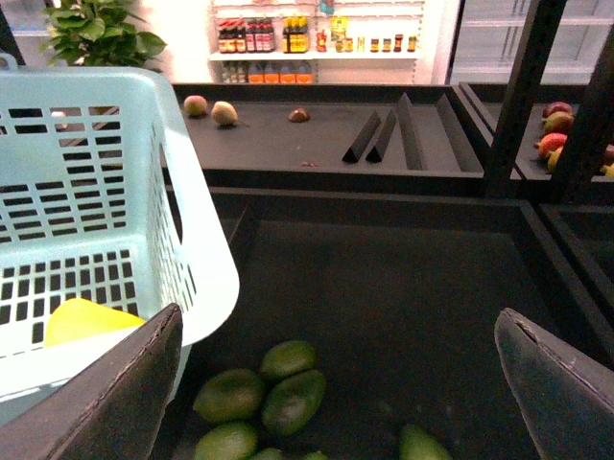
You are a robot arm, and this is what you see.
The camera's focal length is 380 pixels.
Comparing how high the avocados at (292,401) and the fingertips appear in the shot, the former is lower.
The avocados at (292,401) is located 40 cm from the end effector's fingertips.
